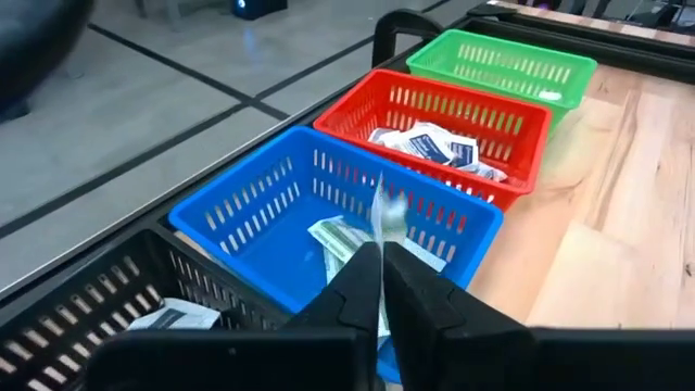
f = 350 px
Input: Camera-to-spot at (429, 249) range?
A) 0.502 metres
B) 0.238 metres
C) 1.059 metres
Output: B) 0.238 metres
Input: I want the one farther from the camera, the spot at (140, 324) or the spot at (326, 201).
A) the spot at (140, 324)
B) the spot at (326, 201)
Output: B) the spot at (326, 201)
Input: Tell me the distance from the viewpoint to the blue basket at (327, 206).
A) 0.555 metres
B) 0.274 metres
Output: B) 0.274 metres
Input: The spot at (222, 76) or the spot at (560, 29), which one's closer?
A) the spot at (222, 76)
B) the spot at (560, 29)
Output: B) the spot at (560, 29)
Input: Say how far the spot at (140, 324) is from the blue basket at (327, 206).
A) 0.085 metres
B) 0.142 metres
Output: B) 0.142 metres
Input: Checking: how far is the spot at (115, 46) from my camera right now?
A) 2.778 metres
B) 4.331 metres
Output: A) 2.778 metres
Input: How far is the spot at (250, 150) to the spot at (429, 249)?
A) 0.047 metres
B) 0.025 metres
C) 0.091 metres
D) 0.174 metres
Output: D) 0.174 metres
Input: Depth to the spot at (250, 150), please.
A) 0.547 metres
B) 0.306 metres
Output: B) 0.306 metres
